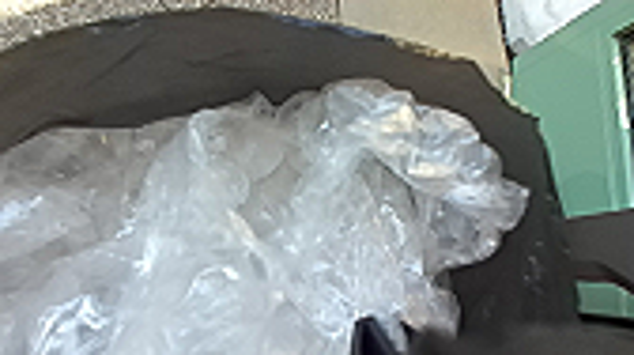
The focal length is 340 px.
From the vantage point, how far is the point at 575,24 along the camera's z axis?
2.736 feet

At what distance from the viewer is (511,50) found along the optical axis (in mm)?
1160

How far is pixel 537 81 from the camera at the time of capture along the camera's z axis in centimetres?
92.5

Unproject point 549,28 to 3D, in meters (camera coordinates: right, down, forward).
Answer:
(0.747, -0.480, 1.097)

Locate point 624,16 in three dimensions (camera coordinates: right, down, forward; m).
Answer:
(0.657, -0.343, 0.728)

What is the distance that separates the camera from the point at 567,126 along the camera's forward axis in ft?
2.701

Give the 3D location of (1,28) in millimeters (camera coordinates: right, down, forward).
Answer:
(-626, -297, 679)

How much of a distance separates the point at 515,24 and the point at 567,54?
39.5 centimetres

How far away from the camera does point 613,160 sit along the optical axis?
2.373ft

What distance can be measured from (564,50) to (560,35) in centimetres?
4.9

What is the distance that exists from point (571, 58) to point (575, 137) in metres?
0.202

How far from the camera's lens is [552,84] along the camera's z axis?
87.9cm

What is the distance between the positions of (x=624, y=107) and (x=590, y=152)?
0.109m

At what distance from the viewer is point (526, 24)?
114.5cm

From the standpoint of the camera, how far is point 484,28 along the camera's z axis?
3.541ft

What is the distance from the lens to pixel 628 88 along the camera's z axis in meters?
0.726
